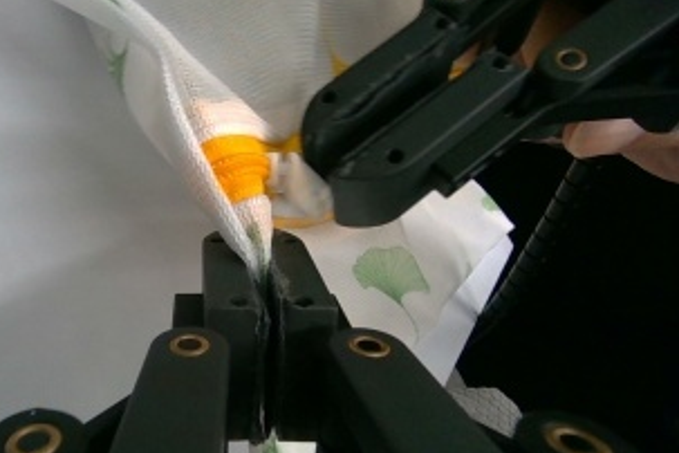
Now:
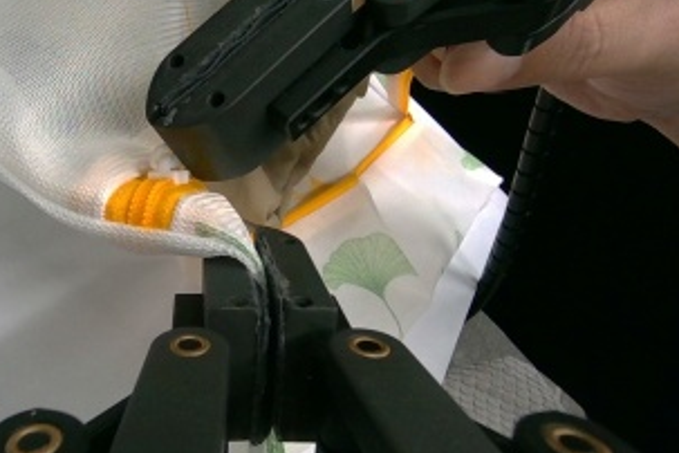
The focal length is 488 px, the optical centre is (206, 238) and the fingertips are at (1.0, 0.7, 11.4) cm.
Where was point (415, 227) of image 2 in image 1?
[433, 250]
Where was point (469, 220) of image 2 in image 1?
[479, 256]
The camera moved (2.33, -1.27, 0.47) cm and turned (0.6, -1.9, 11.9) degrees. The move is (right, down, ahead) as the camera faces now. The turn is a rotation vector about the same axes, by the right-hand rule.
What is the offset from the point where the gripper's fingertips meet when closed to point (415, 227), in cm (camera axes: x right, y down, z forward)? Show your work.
Match in image 1: (433, 250)
Lens distortion: small
With the camera's turn undone = (433, 250) rotated by (-0.6, 1.9, -11.9) degrees = (451, 206)
Disparity in x = 451 - 415 = 36 px
Pixels from centre = 451 - 206 = 245 px
Depth = (focal length × move right - pixels from centre × move ahead) / disparity = (488 × 2.33 - 245 × 0.47) / 36 = (1137.04 - 115.15) / 36 = 1021.89 / 36 = 28.4 cm
Right of the camera = (x - centre x) × depth / focal length = (415 - 206) × 28.4 / 488 = 12.2 cm
Down from the camera = (y - centre y) × depth / focal length = (227 - 238) × 28.4 / 488 = -0.6 cm
From the fingertips = (right, down, depth) - fingertips = (12.2, -0.6, 28.4) - (1.0, 0.7, 11.4) = (11.2, -1.3, 17.0) cm
Would closing now pinch that exact spot? no
